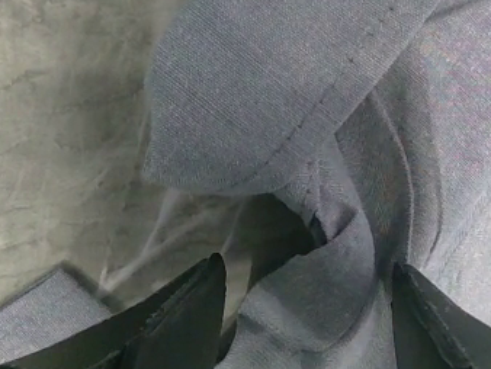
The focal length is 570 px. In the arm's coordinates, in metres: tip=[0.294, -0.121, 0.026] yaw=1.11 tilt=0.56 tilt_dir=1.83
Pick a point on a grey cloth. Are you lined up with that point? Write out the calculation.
Grey cloth: pixel (55, 310)
Going straight down, the gripper lands at: (305, 271)
Offset right in the image: about -0.061 m
Offset up in the image: about -0.006 m
Image right, in the arm's axes = (cos(yaw), sin(yaw)) = (cos(1.11), sin(1.11)) = (0.445, 0.896)
Image up, in the arm's axes = (-sin(yaw), cos(yaw)) = (-0.896, 0.445)
Move = offset right * image right + offset up * image up = -0.061 * (0.445, 0.896) + (-0.006) * (-0.896, 0.445) = (-0.022, -0.057) m
Target = tip + move = (0.294, -0.121) + (-0.022, -0.057) = (0.272, -0.178) m
Distance to move = sqrt((-0.022)^2 + (-0.057)^2) = 0.061 m
Lined up (within 0.02 m)? 0.061 >= 0.02, so no
